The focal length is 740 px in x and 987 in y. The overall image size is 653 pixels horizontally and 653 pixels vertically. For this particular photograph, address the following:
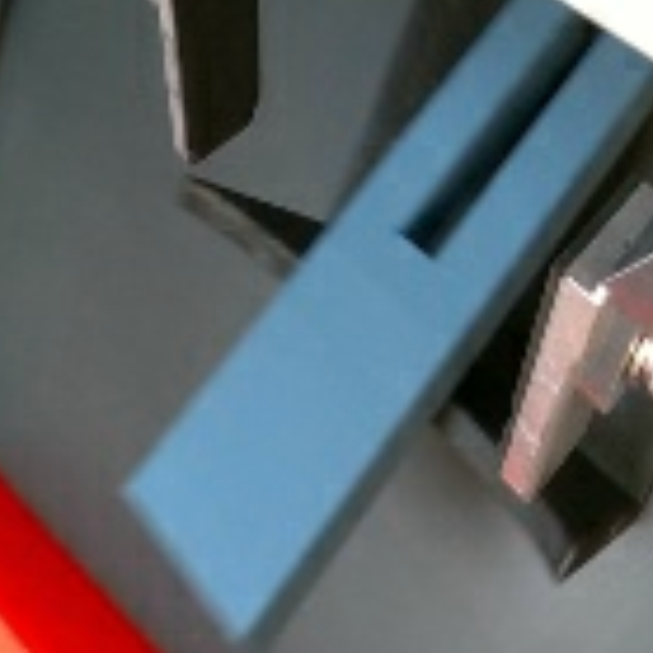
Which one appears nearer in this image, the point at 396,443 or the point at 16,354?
the point at 396,443

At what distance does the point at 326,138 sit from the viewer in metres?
0.262

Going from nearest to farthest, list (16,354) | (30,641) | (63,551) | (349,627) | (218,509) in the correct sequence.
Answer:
(218,509) → (349,627) → (30,641) → (63,551) → (16,354)

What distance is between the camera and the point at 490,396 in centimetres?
19.3

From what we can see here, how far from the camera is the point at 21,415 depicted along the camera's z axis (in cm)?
34.9

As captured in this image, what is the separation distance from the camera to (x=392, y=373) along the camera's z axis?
160mm

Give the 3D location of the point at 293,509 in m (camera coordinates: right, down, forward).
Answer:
(-0.007, 0.029, 0.151)

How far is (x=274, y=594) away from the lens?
145 millimetres

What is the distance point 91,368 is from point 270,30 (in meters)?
0.134

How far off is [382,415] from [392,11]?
5.19 inches

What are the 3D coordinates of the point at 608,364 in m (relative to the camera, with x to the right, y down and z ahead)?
(0.045, 0.005, 0.118)

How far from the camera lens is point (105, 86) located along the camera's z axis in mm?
324

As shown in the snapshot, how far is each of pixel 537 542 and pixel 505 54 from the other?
0.315ft

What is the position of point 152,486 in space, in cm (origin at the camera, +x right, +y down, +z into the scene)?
(-3.8, 2.6, 15.8)

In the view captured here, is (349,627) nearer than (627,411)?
No

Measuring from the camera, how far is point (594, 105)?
0.181 metres

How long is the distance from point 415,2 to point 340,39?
3.3 cm

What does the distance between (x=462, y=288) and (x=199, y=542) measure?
0.234 feet

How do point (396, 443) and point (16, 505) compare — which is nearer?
point (396, 443)

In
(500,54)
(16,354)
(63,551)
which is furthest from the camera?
(16,354)

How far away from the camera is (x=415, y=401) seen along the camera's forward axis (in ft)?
0.517

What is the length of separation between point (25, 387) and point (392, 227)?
0.237 m

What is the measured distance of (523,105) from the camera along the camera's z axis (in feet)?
0.646
